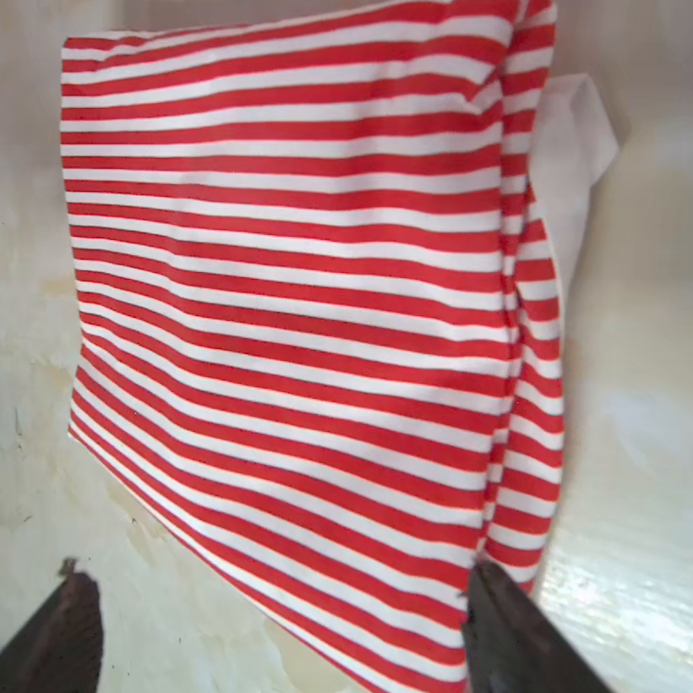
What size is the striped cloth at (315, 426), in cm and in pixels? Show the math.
Real size ≈ 18.4 cm
Endpoints: (307, 19), (320, 652)
Size in pixels = sqrt((320 - 307)^2 + (652 - 19)^2) = 633 px
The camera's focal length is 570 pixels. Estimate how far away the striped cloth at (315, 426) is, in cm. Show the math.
Depth = focal length * real size / size in pixels = 570 * 18.4 / 633 = 16.6 cm
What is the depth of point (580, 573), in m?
0.152
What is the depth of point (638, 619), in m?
0.143
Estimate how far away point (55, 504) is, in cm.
37.6
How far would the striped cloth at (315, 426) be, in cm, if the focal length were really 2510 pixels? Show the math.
Depth = focal length * real size / size in pixels = 2510 * 18.4 / 633 = 73.0 cm
